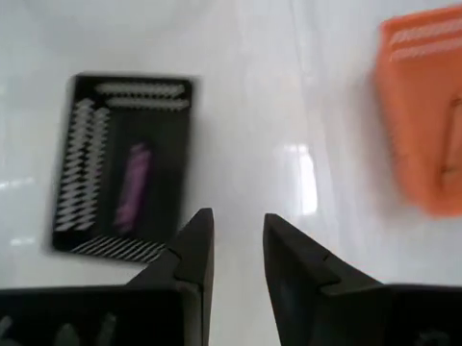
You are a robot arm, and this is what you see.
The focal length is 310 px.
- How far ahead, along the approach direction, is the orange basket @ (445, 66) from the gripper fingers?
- The orange basket @ (445, 66) is 7.8 inches ahead.
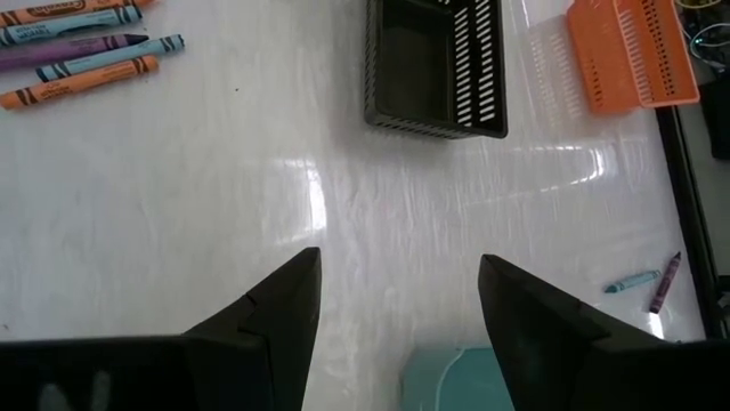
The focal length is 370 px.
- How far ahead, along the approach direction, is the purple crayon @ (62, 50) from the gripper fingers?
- The purple crayon @ (62, 50) is 5.4 inches ahead.
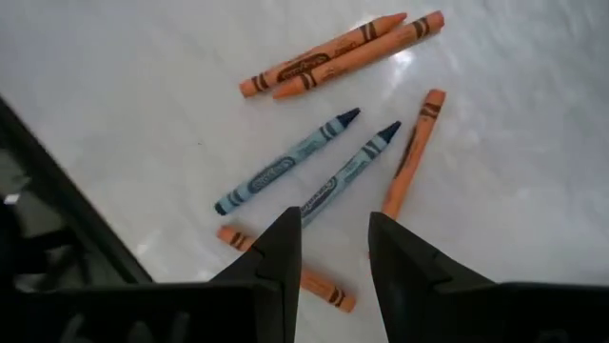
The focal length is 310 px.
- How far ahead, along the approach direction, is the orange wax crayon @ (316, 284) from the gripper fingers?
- The orange wax crayon @ (316, 284) is 1.5 inches ahead.
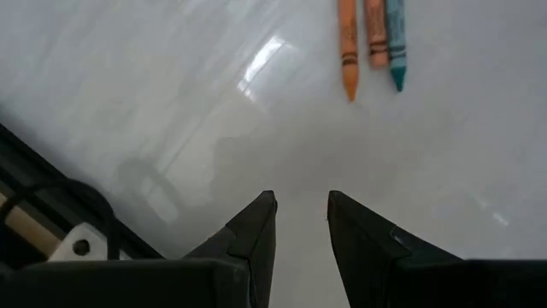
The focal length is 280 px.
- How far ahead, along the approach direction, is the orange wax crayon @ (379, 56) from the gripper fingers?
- The orange wax crayon @ (379, 56) is 2.2 inches ahead.
